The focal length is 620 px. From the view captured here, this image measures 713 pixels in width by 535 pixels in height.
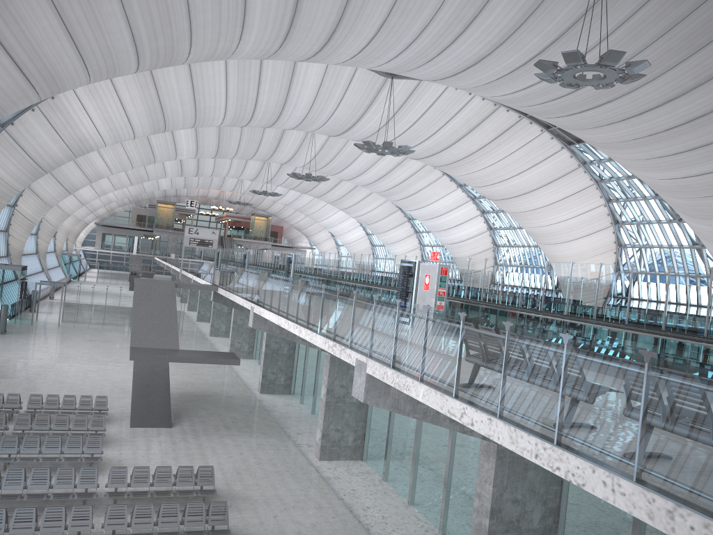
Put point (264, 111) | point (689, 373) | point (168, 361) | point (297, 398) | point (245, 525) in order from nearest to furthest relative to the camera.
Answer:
1. point (689, 373)
2. point (245, 525)
3. point (168, 361)
4. point (297, 398)
5. point (264, 111)

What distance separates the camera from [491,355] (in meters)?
6.97

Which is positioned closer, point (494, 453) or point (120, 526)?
point (494, 453)

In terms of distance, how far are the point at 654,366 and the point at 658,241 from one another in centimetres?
4798

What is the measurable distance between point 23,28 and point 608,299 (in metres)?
20.1

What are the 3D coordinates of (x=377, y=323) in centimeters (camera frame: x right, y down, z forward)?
(34, 92, 1016)

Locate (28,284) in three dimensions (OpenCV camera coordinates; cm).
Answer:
(-2330, 121, 4383)

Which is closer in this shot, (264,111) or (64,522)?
(64,522)

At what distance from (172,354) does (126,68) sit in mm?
12736

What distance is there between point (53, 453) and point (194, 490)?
4.84 meters

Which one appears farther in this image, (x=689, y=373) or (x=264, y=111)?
(x=264, y=111)

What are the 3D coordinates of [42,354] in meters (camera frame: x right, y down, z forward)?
(-17.09, 4.72, 33.64)

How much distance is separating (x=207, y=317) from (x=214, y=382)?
2826 centimetres

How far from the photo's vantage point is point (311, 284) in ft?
45.7

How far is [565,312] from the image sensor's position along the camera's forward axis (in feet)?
49.8

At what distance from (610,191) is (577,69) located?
97.0 ft

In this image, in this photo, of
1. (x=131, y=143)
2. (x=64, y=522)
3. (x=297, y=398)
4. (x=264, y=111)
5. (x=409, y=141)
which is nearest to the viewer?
(x=64, y=522)

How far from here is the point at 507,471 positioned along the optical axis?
37.6 ft

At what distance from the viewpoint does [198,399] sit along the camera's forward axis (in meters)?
27.2

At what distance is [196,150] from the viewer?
6017 centimetres

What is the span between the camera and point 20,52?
21395 millimetres

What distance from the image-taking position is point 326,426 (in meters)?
20.8

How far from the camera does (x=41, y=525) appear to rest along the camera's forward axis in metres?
12.5
